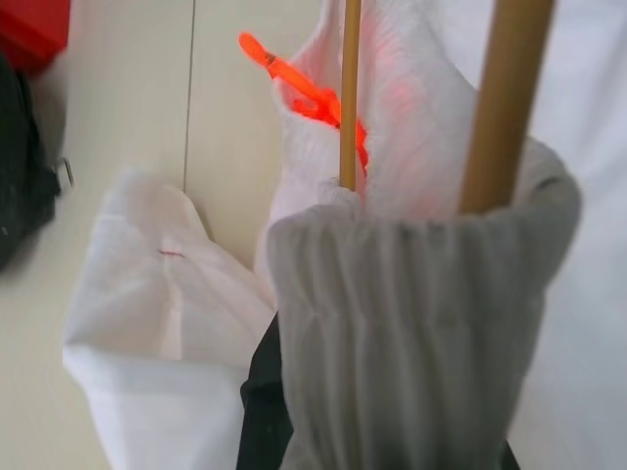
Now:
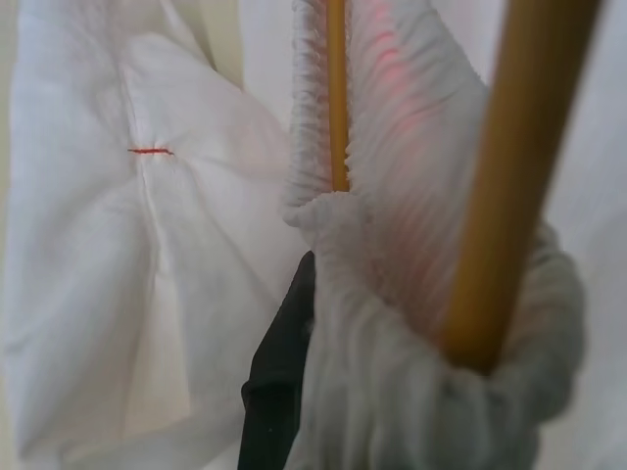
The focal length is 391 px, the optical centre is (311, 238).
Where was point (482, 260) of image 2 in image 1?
on the gripper
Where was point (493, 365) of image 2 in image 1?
on the gripper
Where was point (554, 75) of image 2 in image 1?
on the gripper
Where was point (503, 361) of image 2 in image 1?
on the gripper
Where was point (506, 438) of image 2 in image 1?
on the gripper
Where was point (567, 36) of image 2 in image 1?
on the gripper
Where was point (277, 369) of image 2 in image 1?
on the gripper
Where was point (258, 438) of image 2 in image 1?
on the gripper
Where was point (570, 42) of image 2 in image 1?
on the gripper
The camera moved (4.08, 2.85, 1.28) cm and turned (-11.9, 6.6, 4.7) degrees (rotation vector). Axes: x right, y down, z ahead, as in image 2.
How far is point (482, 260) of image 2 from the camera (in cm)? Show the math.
In image 1: it moves with the camera, so can't triangulate
Depth by eye ≈ 7.5 cm
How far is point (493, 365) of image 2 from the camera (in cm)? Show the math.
In image 1: it moves with the camera, so can't triangulate
Depth by eye ≈ 6.8 cm
